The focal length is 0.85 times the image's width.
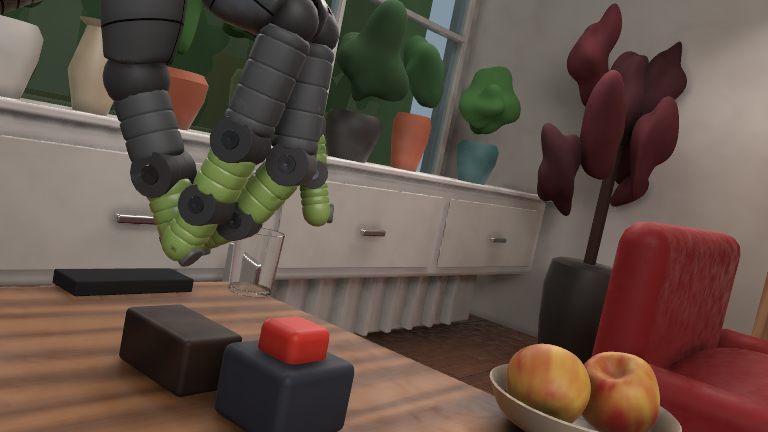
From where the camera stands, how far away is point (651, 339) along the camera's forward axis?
1.789 m

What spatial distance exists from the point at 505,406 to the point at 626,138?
3586mm

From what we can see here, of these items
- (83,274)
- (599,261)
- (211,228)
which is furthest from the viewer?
(599,261)

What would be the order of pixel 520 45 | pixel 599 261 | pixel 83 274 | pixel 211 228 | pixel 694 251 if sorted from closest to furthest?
pixel 211 228
pixel 83 274
pixel 694 251
pixel 599 261
pixel 520 45

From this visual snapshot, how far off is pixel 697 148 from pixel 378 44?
2197 mm

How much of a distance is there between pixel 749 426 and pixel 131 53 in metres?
1.655

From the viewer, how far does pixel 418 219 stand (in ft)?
10.944

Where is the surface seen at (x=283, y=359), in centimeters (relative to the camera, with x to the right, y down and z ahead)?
(-7.7, 11.0, 50.6)

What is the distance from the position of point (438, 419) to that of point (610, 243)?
3.902 metres

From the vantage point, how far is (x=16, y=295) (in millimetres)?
725

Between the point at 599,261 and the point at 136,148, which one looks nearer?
the point at 136,148

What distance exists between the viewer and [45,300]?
28.66 inches

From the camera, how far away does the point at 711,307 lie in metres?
2.271

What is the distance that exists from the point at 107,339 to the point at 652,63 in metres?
3.956

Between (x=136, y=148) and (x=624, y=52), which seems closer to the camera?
(x=136, y=148)

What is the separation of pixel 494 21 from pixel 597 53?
133.4 cm

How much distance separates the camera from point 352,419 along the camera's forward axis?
0.575 metres

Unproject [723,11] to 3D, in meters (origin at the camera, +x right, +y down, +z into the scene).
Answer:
(2.015, -1.214, 3.909)

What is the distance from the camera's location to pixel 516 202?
13.514ft

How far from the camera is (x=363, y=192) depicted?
297.0cm

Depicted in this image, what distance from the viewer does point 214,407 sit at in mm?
543

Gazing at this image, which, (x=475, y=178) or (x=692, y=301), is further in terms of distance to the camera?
(x=475, y=178)

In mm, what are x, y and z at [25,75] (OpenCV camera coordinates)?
(-1039, -407, 1910)
